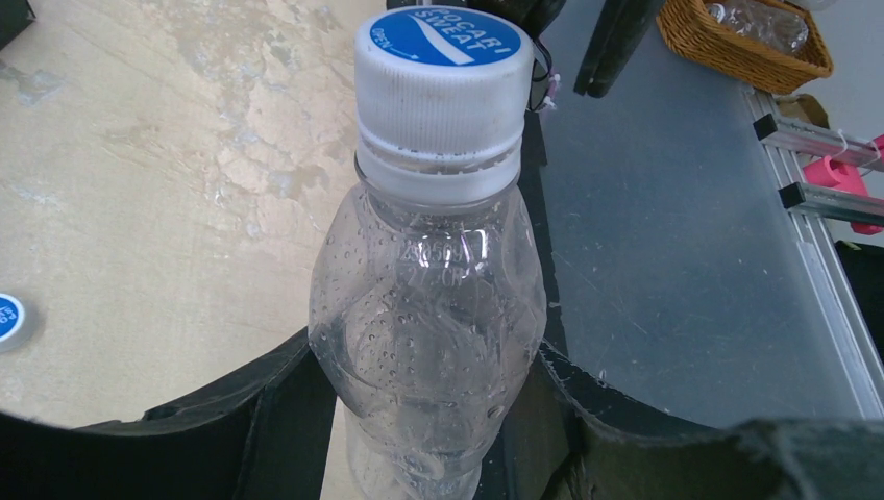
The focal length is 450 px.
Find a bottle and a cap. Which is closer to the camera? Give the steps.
Bottle: at (427, 297), depth ~ 8.9 cm
Cap: at (443, 56), depth ~ 6.7 cm
Comparison: 6.7 < 8.9
Closer to the camera: cap
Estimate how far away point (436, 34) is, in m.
0.073
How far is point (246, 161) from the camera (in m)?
0.341
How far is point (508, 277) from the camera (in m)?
0.093
